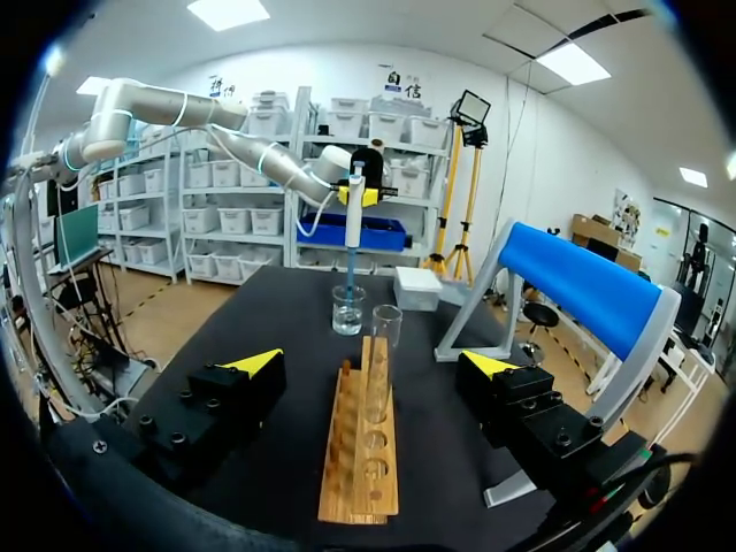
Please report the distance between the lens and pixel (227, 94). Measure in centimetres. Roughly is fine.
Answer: Around 179 cm.
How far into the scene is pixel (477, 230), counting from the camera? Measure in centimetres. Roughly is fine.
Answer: 241 cm from the camera.
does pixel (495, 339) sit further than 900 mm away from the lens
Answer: No.
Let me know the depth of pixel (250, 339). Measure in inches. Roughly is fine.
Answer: That's 16 in.
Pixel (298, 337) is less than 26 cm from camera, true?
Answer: No.
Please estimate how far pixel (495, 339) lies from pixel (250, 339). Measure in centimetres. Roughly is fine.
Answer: Roughly 51 cm.
